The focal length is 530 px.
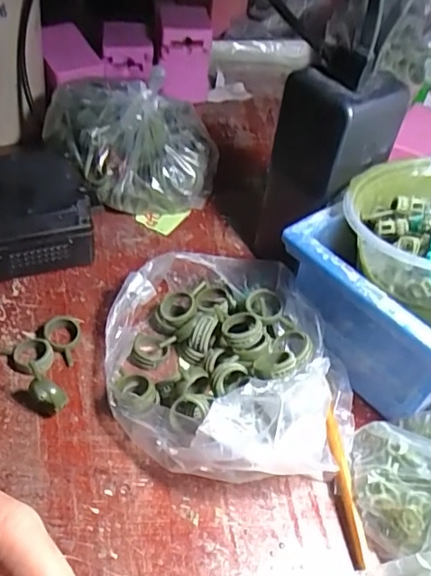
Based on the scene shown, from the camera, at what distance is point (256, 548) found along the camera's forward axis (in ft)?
0.84

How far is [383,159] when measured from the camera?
0.34m

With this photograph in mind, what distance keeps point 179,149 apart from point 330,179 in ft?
0.45

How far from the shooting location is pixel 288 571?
0.25 metres

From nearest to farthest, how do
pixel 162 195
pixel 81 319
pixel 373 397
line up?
pixel 373 397, pixel 81 319, pixel 162 195

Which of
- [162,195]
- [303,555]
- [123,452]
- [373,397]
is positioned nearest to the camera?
[303,555]

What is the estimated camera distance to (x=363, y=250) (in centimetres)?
31.0

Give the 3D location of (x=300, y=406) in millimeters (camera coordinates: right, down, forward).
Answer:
(43, 60, 267)

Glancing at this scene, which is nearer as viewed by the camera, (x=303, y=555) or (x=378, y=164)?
(x=303, y=555)

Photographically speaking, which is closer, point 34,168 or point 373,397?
point 373,397

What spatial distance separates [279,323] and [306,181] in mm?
88

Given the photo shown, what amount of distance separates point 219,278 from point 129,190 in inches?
4.46

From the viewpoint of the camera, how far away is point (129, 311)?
338 millimetres

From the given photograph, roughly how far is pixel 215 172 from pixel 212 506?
29.6cm

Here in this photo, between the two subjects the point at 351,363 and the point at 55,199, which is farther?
the point at 55,199

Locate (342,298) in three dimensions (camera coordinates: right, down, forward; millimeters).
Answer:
(68, 7, 298)

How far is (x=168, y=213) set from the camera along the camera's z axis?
0.43 meters

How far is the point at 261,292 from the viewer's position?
0.34 metres

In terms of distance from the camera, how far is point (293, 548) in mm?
257

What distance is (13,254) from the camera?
355mm

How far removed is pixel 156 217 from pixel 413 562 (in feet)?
0.99

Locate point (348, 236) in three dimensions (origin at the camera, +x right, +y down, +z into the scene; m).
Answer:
(0.075, -0.027, 0.322)

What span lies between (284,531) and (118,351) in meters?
0.14
